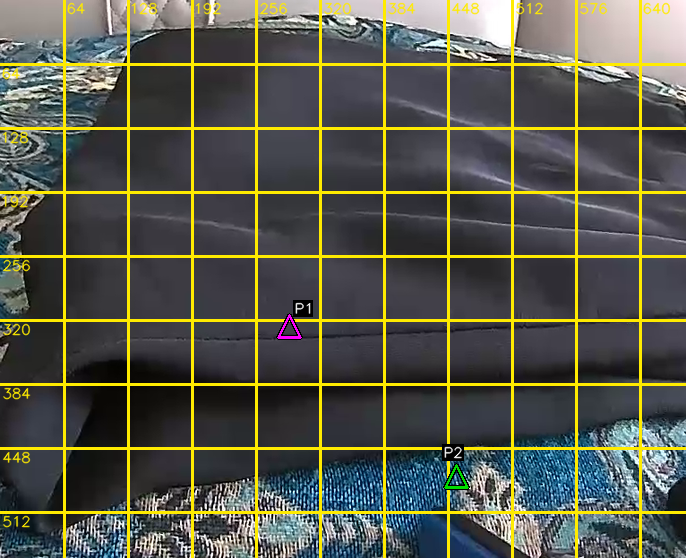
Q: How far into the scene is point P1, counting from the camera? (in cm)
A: 14.8
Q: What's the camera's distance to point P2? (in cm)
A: 16.1
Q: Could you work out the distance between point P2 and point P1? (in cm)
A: 5.8
